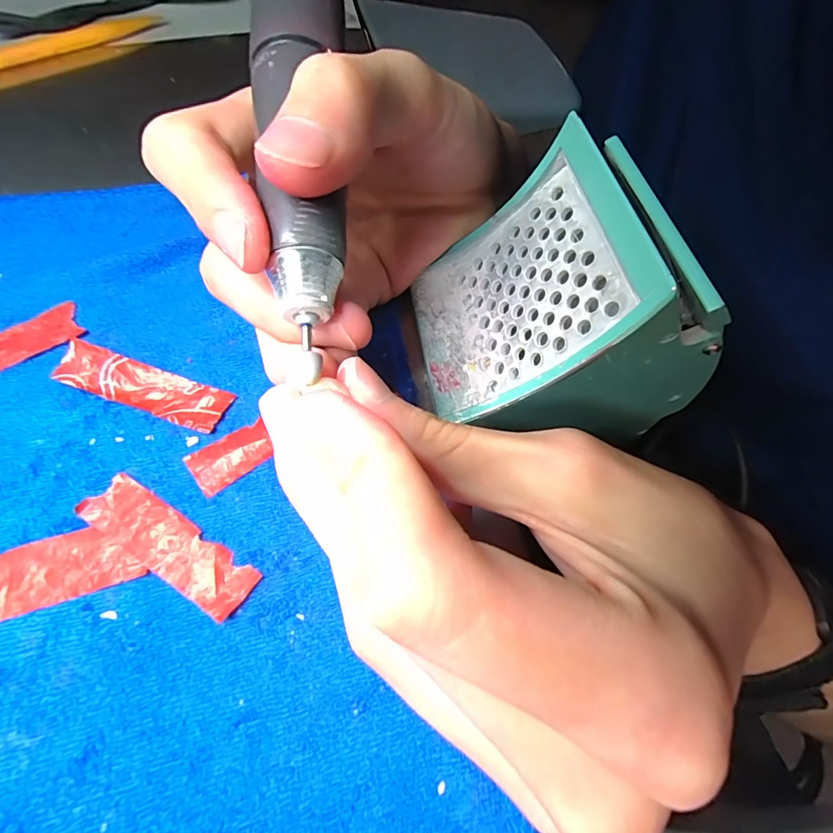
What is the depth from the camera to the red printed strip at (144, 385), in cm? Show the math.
Edge pixels: (63, 358), (223, 415)
Physical span parallel to the image plane ≈ 6.0 cm
Span in pixels = √((223 − 63)² + (415 − 358)²) = 170 px
Focal length ≈ 450 px
Distance from the camera = focal length × physical span ÷ span in pixels = 450 × 6.0 ÷ 170 = 15.9 cm
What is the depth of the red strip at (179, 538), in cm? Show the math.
Edge pixels: (92, 497), (239, 606)
Physical span parallel to the image plane ≈ 5.6 cm
Span in pixels = √((239 − 92)² + (606 − 497)²) = 183 px
Distance from the camera = focal length × physical span ÷ span in pixels = 450 × 5.6 ÷ 183 = 13.8 cm
